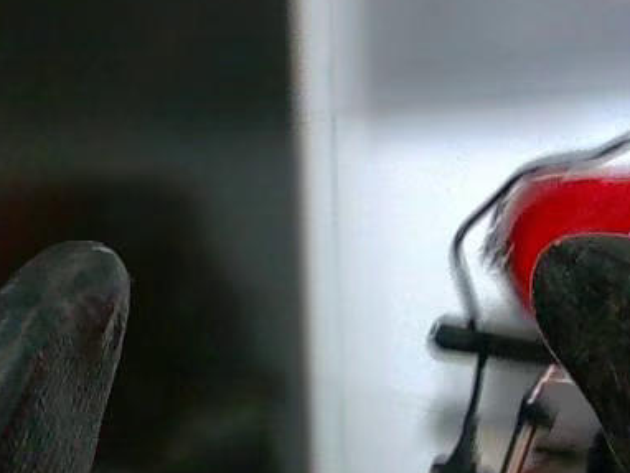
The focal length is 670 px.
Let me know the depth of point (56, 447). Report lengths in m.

approximately 0.072m

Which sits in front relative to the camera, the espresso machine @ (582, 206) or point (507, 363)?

the espresso machine @ (582, 206)

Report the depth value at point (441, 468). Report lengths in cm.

approximately 50.5cm

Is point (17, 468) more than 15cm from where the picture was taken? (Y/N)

N

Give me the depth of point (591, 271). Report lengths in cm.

approximately 8.8cm

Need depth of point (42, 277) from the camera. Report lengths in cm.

approximately 8.0cm

